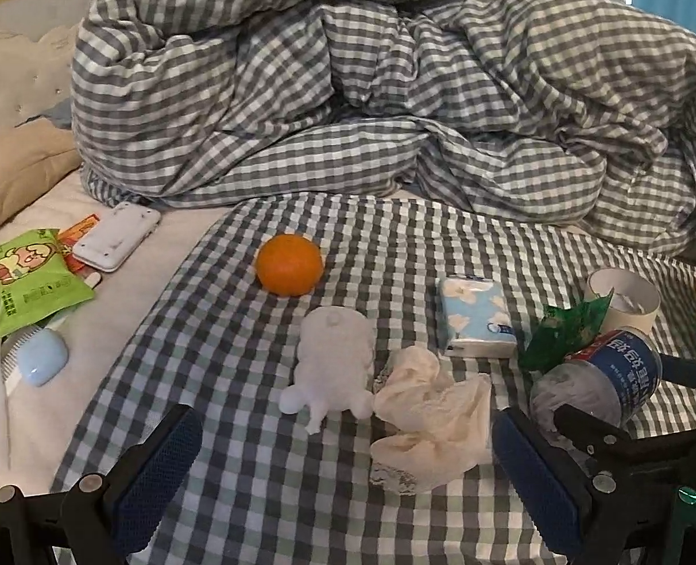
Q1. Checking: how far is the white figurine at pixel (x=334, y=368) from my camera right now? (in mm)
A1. 201 mm

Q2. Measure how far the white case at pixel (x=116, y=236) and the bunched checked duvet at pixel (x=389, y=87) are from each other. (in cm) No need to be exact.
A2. 35 cm

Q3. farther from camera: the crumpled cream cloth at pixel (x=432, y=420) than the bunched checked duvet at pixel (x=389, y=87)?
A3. no

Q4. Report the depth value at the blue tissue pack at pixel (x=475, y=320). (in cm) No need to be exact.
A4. 25 cm

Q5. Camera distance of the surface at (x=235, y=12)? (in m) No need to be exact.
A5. 0.25 m

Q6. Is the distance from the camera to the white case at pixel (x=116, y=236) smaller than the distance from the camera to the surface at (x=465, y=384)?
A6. no

